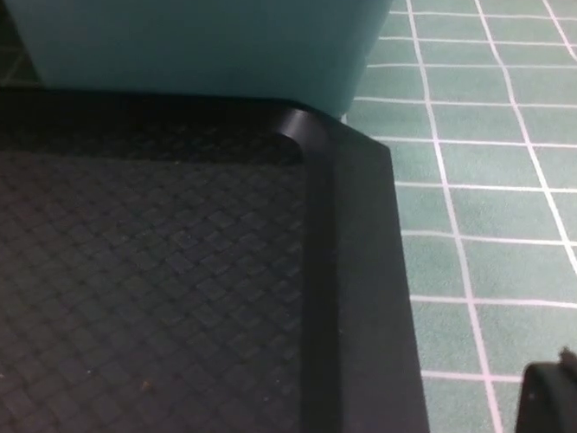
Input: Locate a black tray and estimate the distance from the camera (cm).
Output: (351, 279), 30.9 cm
